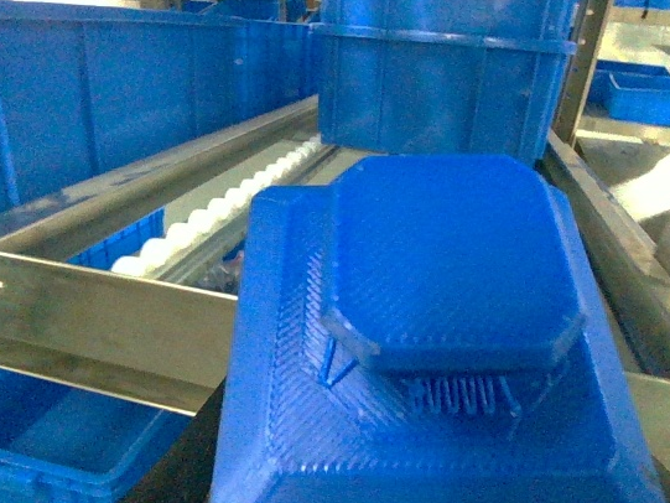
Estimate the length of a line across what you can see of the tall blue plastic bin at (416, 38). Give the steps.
Physical size ≈ 33.6 cm
Edge pixels: (316, 32), (574, 50)
Apparent size = √((574 − 316)² + (50 − 32)²) = 259 px
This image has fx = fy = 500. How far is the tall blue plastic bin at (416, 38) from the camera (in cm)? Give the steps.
Distance from the camera = focal length × physical size ÷ apparent size = 500 × 33.6 ÷ 259 = 64.9 cm
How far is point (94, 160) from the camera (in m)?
0.500
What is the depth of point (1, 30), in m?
0.377
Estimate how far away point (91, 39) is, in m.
0.462
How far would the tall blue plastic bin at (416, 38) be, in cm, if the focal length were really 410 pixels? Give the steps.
Distance from the camera = focal length × physical size ÷ apparent size = 410 × 33.6 ÷ 259 = 53.2 cm
